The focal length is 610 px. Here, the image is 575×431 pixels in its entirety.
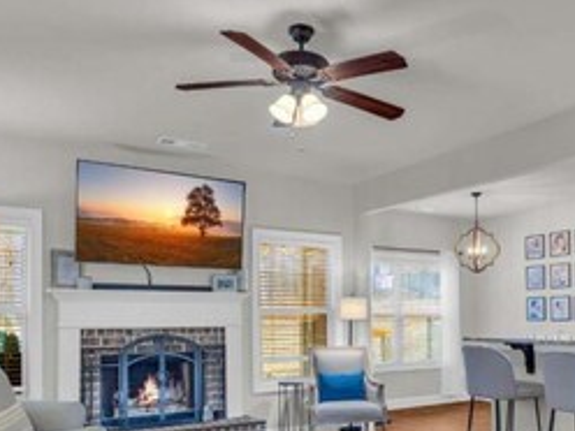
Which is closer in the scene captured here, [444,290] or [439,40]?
[439,40]

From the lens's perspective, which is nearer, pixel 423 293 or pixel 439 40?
pixel 439 40

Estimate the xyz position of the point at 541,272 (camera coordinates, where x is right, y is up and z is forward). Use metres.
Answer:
(3.18, -0.71, 7.25)

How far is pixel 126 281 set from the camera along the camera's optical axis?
18.3ft

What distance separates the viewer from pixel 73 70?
398cm

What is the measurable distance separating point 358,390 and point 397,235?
2.58 metres

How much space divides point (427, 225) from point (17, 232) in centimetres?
478

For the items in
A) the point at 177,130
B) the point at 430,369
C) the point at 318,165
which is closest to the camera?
the point at 177,130

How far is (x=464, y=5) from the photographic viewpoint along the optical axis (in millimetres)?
2933

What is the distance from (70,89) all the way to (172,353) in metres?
2.47

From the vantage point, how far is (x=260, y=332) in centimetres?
608

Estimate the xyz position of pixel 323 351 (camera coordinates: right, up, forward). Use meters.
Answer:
(0.37, -1.31, 5.75)

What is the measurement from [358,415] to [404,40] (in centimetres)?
322

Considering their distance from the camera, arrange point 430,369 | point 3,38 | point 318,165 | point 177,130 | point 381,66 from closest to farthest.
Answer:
point 381,66 → point 3,38 → point 177,130 → point 318,165 → point 430,369

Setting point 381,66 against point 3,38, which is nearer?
point 381,66

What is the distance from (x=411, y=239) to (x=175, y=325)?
136 inches

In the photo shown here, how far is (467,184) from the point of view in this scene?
5.04 meters

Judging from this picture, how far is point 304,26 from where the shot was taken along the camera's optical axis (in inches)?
123

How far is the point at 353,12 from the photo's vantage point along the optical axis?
304 cm

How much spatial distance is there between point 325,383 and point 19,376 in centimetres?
252

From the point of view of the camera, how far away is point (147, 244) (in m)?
5.59

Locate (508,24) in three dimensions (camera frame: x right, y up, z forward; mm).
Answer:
(1115, 932, 3077)

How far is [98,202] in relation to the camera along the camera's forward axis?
5.47 meters
